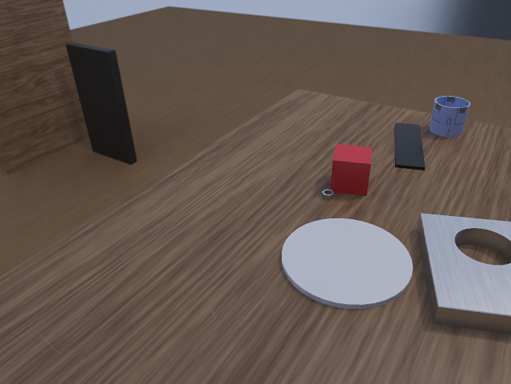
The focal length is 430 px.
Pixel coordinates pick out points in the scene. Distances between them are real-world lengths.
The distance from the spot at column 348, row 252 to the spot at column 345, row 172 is 8.8 centimetres.
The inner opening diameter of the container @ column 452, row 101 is 3.4 centimetres.
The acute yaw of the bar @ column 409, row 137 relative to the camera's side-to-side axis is 75°.
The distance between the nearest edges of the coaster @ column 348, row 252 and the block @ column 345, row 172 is 4.4 centimetres.
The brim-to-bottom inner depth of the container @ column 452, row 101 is 3.1 centimetres.
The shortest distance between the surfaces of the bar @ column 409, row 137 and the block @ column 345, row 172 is 3.6 centimetres.
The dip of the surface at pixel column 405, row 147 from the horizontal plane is 0°.
